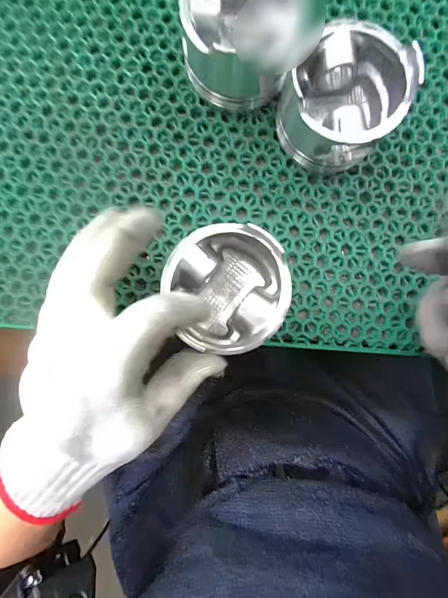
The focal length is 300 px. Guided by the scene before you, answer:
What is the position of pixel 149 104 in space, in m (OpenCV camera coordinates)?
(-0.057, -0.149, 0.227)

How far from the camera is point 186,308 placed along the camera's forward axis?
15.2 centimetres

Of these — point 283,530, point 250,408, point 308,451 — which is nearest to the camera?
point 283,530

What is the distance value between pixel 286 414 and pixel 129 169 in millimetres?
304

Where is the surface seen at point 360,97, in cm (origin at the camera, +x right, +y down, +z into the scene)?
(10.2, -15.0, 21.9)

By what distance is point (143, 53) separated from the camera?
22.7cm

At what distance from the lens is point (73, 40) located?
0.23 meters

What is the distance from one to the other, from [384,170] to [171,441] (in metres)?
0.34

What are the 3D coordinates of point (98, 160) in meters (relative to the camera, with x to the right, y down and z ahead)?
(-0.096, -0.105, 0.224)

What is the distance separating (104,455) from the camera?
15.0 cm

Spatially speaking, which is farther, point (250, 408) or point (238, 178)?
point (250, 408)

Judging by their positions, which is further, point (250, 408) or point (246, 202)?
point (250, 408)

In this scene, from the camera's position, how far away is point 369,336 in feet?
0.74

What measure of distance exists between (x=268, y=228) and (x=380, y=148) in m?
0.11

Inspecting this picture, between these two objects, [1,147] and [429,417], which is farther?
[429,417]

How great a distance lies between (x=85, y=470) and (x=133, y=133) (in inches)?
8.96

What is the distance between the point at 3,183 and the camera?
0.22 m

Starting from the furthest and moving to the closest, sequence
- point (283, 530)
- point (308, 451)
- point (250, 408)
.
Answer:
point (250, 408) → point (308, 451) → point (283, 530)

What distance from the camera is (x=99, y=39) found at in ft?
0.75

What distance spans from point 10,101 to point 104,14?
9.9 centimetres

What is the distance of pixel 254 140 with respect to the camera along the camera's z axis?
0.23 m

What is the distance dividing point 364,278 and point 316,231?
51 mm

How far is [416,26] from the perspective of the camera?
0.23m
